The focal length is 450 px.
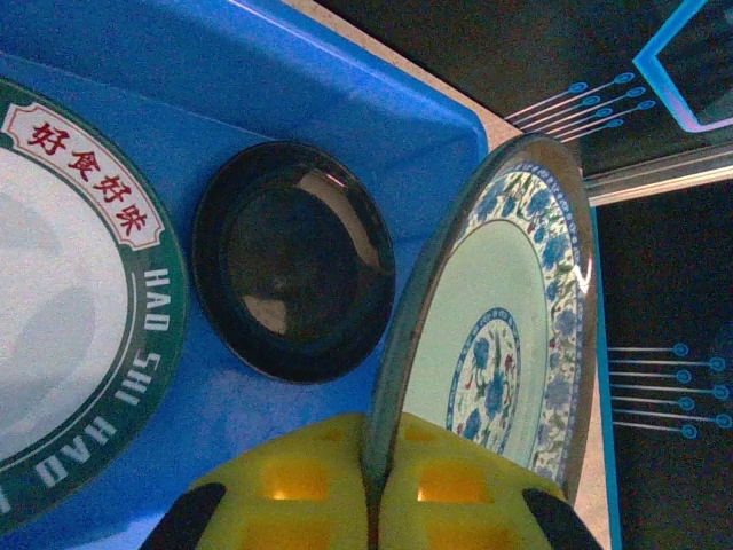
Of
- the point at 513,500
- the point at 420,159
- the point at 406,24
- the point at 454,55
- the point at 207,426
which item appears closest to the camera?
the point at 513,500

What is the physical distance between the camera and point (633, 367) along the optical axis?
656 millimetres

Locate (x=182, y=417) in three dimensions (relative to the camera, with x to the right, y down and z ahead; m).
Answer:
(-0.096, 0.075, 0.232)

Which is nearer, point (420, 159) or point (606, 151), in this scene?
point (420, 159)

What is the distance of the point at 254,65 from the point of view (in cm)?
21.3

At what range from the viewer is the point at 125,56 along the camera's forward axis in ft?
0.658

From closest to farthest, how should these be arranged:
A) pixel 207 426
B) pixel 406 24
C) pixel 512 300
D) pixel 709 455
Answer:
pixel 512 300 → pixel 207 426 → pixel 406 24 → pixel 709 455

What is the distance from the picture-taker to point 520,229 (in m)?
0.152

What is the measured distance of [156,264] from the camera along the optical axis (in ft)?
0.712

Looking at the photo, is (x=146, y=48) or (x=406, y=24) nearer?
(x=146, y=48)

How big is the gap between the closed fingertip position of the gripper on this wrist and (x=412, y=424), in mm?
14

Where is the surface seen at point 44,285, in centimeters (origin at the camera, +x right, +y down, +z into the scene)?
(-14.0, 0.5, 19.1)

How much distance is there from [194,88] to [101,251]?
95 mm

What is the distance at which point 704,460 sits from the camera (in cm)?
58.8

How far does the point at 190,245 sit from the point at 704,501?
71.8cm

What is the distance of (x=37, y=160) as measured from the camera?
191 mm

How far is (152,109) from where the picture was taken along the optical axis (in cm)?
23.6

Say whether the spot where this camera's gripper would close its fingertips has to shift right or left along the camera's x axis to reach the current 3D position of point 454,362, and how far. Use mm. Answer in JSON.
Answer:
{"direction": "right", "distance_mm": 26}

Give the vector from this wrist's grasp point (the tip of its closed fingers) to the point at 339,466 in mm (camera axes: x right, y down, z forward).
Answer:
(-5, -4, -24)

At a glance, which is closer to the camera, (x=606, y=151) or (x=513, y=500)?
(x=513, y=500)

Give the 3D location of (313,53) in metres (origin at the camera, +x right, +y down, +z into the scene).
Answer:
(-0.025, -0.102, 0.205)

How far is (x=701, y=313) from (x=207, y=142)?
0.665 m

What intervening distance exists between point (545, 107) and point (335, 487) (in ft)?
1.735

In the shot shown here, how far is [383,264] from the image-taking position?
32.0 centimetres

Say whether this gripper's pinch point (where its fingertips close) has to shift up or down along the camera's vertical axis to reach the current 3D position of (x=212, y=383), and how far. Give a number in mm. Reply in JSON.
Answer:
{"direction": "down", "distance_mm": 26}

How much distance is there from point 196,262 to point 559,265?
0.171 metres

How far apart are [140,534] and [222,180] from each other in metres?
0.182
